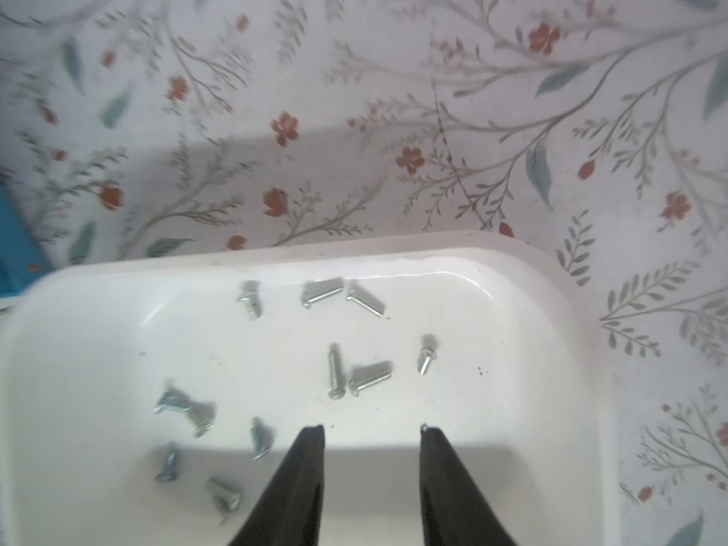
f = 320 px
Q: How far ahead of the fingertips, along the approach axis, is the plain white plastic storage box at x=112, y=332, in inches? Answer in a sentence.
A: Looking down the gripper's axis, the fingertips are behind the plain white plastic storage box at x=112, y=332 by 3.1 in.
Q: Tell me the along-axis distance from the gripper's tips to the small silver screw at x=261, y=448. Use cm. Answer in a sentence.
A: The forward offset of the small silver screw at x=261, y=448 from the gripper's fingertips along the gripper's axis is 6.2 cm.
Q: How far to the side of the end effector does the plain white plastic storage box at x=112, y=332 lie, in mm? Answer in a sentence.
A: For the fingers to line up with the plain white plastic storage box at x=112, y=332, the hand should shift 144 mm to the left.
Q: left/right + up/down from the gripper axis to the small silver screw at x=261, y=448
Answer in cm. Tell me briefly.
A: Move 6.6 cm to the left and 8.8 cm down.
